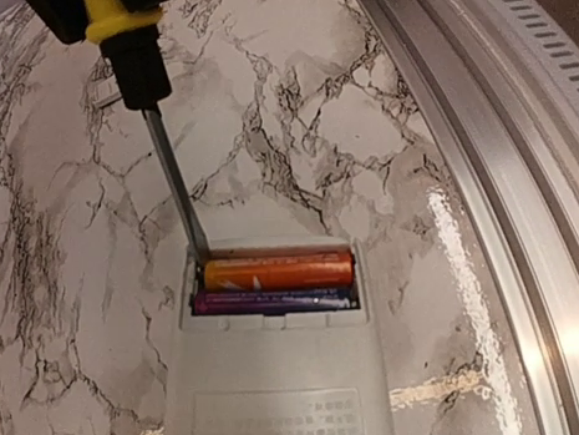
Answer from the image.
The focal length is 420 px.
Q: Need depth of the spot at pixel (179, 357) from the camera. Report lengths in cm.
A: 9.5 cm
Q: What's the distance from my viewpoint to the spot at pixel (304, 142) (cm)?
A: 22.6 cm
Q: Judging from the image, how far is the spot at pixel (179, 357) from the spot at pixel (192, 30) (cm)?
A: 28.6 cm
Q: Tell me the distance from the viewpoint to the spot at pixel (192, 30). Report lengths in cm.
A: 30.9 cm
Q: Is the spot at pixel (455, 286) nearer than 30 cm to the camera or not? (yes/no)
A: Yes
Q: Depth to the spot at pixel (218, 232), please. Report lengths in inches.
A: 8.3 in
